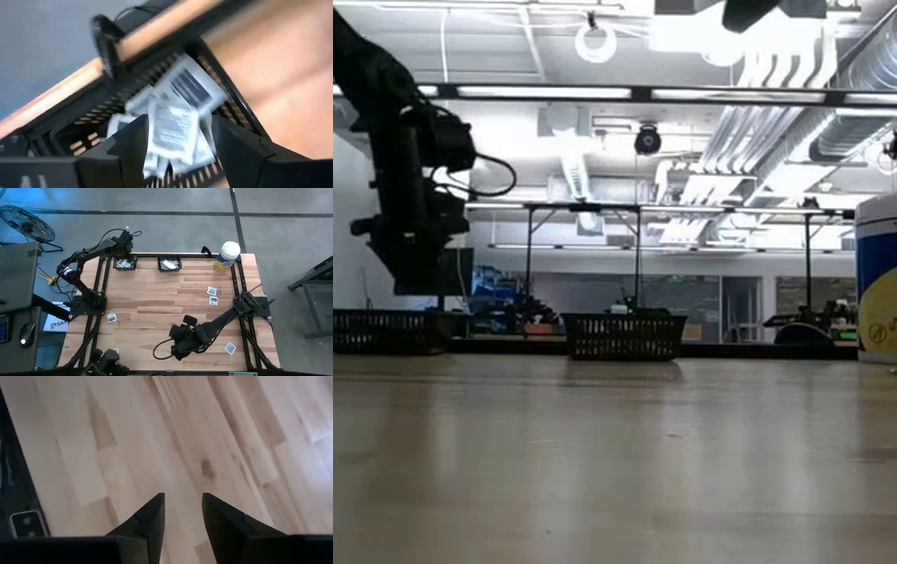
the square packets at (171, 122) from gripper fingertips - 4.2cm
